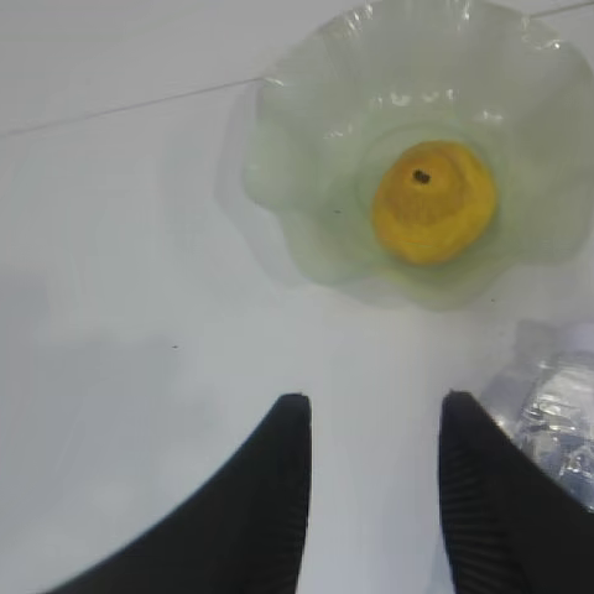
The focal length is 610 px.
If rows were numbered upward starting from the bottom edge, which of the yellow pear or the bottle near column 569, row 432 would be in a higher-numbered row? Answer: the yellow pear
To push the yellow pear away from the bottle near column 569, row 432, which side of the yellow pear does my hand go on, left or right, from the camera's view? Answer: right
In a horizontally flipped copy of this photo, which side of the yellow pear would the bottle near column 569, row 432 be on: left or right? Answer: left
